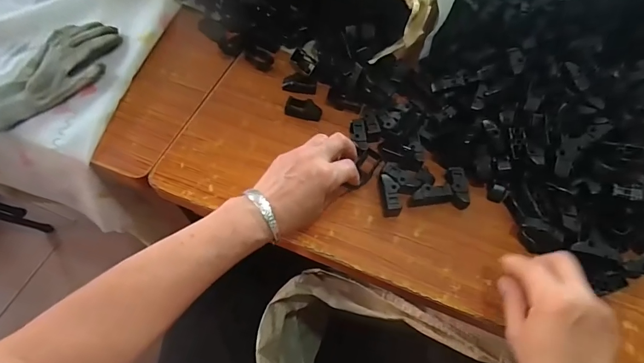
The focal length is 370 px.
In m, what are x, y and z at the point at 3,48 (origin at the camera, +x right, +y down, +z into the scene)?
(-0.484, -0.202, 0.560)

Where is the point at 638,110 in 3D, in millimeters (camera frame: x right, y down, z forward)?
(371, -83, 433)

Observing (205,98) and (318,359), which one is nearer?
(205,98)

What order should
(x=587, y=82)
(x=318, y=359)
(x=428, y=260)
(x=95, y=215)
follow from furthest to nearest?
(x=318, y=359), (x=95, y=215), (x=587, y=82), (x=428, y=260)

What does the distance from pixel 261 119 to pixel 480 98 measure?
0.290 metres

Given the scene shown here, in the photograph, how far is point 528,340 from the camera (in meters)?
0.305

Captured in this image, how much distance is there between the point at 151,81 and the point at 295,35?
0.737 feet

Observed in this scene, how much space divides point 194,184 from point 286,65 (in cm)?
22.9

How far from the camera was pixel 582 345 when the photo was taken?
28.3cm

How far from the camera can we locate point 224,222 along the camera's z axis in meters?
0.354

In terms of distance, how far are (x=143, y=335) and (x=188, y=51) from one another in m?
0.423

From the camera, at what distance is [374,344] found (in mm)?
815

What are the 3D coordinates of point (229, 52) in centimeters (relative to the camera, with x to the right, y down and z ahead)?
(-14.2, -19.8, 57.0)

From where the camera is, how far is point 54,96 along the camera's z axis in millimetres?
511

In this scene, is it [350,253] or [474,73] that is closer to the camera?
[350,253]

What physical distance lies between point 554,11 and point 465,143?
0.266m

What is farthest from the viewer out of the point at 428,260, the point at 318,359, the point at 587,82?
the point at 318,359

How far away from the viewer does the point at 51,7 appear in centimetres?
60.3

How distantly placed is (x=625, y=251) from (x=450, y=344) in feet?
0.751

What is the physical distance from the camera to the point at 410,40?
1.589 ft

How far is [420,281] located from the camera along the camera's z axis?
1.334 ft

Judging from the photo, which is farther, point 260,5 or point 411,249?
point 260,5

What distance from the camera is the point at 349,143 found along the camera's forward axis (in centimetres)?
41.3
